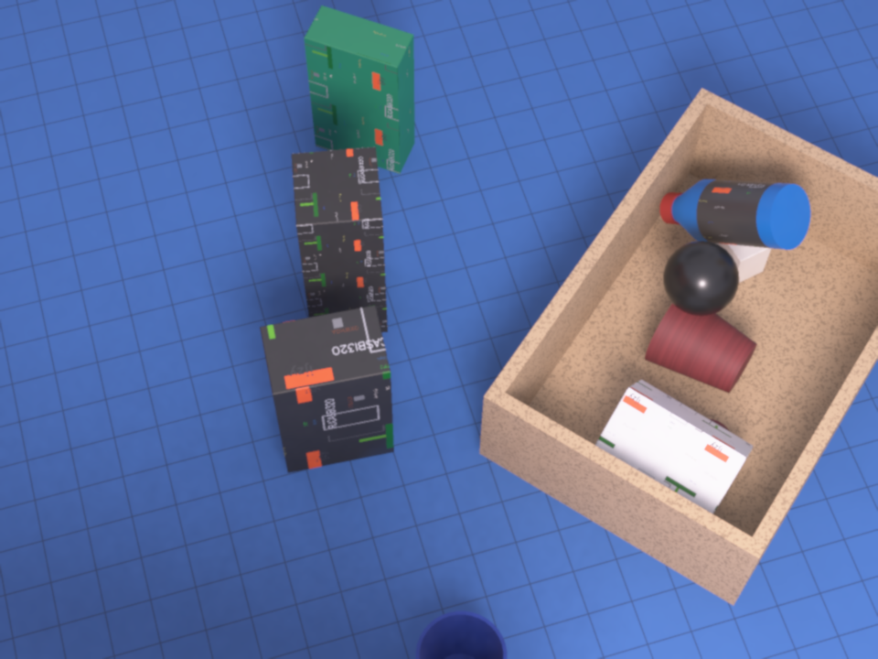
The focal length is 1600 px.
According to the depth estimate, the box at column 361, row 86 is 148 centimeters from the camera.
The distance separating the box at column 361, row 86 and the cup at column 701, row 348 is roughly 39 centimeters.
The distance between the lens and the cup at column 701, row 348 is 142 centimeters.
